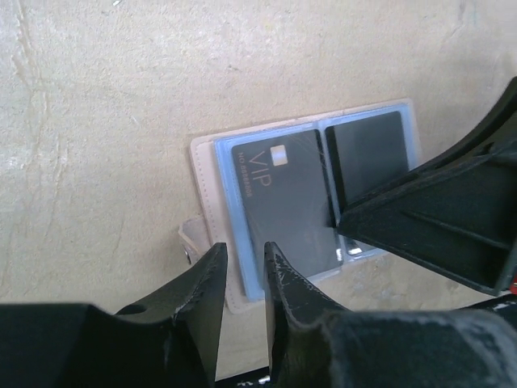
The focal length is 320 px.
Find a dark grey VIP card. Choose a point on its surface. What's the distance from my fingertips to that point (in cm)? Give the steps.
Where the fingertips would meet: at (245, 249), depth ≈ 14.8 cm
Dark grey VIP card: at (280, 170), depth ≈ 18.3 cm
Forward = object depth - fingertip depth = 18.3 - 14.8 = 3.5 cm
Right of the fingertips ≈ 1.9 cm
Down from the fingertips ≈ -4.0 cm
Straight-line distance = sqrt(forward^2 + right^2 + down^2) = sqrt(3.5^2 + 1.9^2 + (-4.0)^2) = 5.6 cm
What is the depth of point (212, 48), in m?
0.17
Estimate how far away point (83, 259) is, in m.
0.16
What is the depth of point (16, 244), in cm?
14.9
